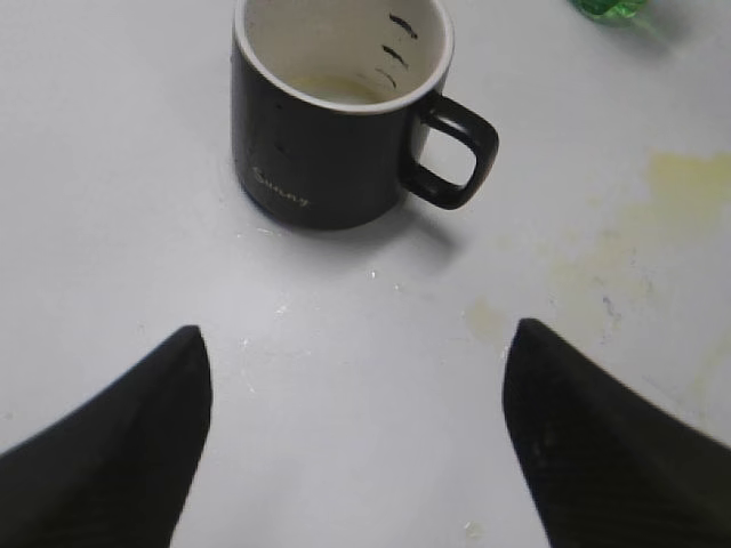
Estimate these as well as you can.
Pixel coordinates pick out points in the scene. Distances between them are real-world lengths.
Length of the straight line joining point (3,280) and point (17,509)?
distance from point (3,280) to point (17,509) is roughly 20.8 centimeters
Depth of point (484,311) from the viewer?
From the lens, point (484,311) is about 26.2 centimeters away.
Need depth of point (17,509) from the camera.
The estimated depth of point (17,509) from the camera is 6.1 centimeters.
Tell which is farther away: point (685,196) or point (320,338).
In terms of distance to the camera, between point (685,196) and point (320,338) the larger belongs to point (685,196).
